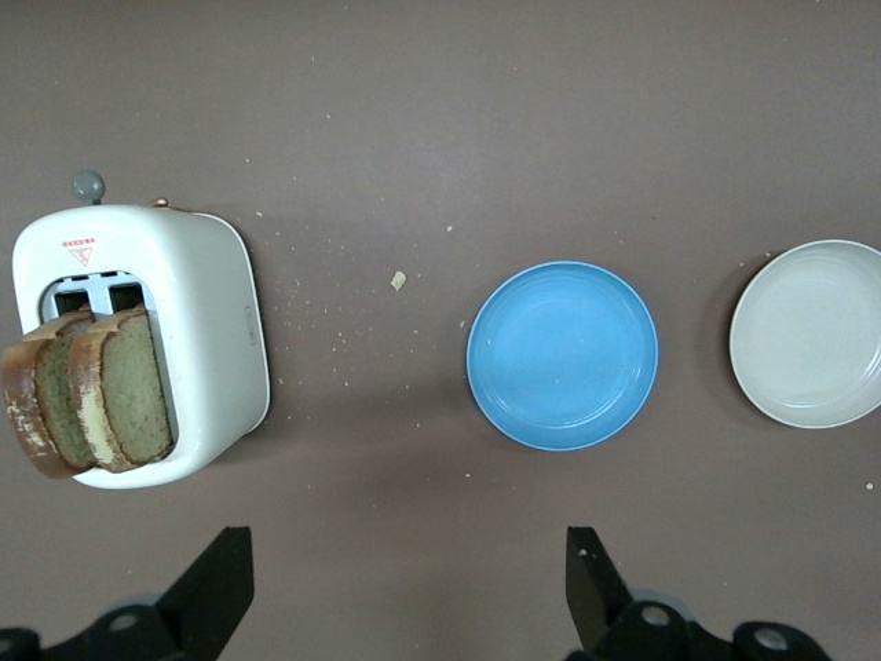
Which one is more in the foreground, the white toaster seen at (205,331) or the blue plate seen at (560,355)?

white toaster

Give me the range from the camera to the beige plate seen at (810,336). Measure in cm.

56.6

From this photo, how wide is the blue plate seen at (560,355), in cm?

20.1

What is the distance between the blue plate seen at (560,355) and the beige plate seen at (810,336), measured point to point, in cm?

26.8

